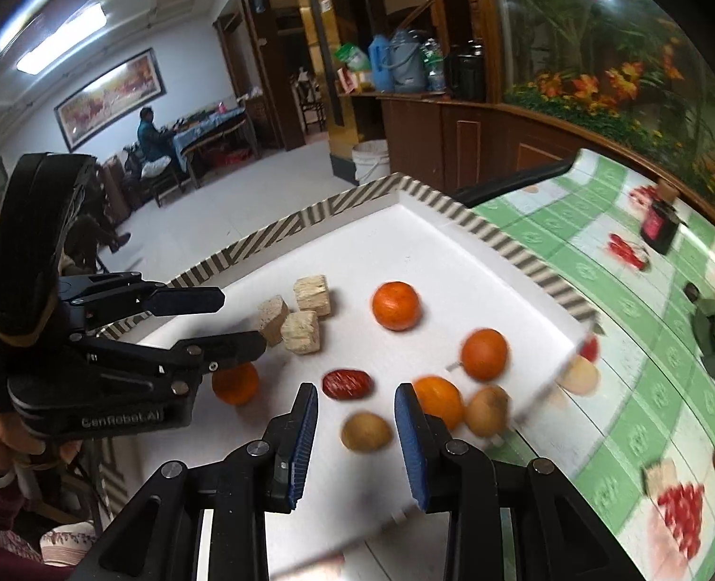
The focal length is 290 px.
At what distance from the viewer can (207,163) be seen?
316.9cm

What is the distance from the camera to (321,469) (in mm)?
136

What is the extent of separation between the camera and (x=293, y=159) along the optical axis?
9.655 feet

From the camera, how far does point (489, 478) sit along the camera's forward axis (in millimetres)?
57

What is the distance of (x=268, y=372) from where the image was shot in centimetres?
18.2

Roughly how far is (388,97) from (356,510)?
1.597m

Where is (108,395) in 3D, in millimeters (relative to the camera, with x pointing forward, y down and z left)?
(70, 35, 89)

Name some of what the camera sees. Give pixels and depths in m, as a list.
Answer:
- tangerine [236, 383]: 0.157 m
- red date [348, 385]: 0.157 m

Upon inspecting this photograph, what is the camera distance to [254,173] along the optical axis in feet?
9.368

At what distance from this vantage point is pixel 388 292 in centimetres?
18.3

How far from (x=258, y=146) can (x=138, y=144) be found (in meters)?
1.817

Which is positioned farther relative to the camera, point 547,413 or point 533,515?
point 547,413

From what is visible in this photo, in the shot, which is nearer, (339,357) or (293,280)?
(339,357)

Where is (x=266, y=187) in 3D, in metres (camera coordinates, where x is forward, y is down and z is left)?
(2.457, -0.953, 0.813)

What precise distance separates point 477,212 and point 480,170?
117.6 cm

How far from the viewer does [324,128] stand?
379.6 cm

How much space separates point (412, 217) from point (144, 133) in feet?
13.574
